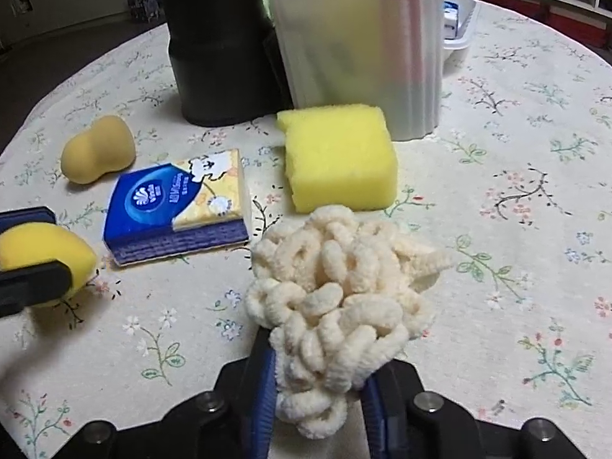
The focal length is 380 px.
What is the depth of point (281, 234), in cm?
11.7
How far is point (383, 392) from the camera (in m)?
0.079
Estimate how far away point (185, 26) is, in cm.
21.2
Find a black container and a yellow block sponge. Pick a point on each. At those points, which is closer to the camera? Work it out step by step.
Black container: pixel (219, 26), depth ≈ 21.1 cm
Yellow block sponge: pixel (340, 149), depth ≈ 18.8 cm
Depths: 18.8 < 21.1
Answer: yellow block sponge
